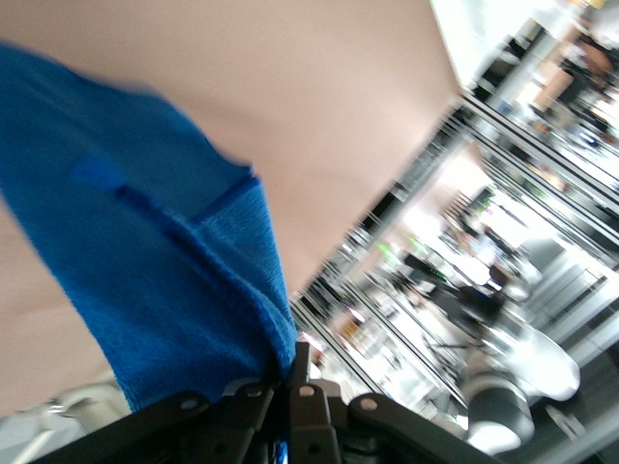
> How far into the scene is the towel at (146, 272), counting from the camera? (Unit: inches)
Approximately 5.8 in
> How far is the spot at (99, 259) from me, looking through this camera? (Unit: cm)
Approximately 15.0 cm
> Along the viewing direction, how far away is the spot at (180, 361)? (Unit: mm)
Approximately 130 mm
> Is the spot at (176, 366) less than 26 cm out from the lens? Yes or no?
Yes
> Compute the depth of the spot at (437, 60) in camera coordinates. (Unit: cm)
Approximately 107.5 cm
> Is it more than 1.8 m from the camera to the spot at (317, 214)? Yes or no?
No
